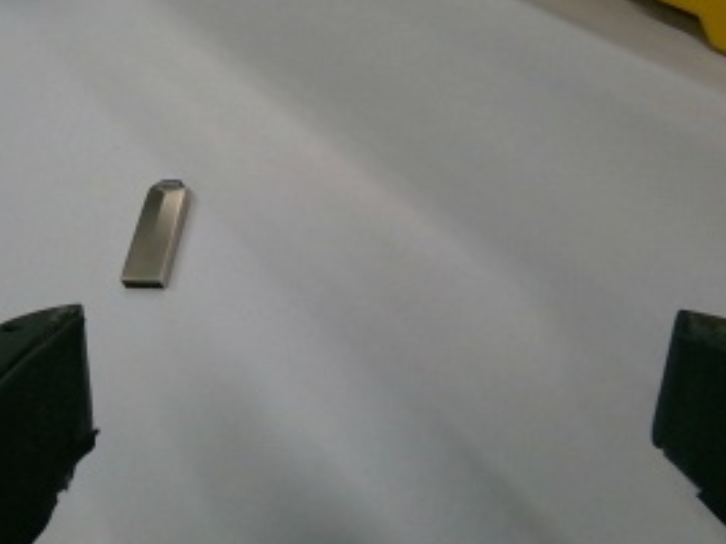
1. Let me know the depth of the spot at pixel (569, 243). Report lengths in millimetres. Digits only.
167
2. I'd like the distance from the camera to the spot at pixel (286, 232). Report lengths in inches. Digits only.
6.8
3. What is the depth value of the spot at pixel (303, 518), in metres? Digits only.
0.125
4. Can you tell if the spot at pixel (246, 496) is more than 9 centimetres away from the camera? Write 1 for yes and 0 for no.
1
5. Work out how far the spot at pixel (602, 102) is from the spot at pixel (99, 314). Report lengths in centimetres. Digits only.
17.1
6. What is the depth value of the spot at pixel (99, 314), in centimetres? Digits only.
15.8
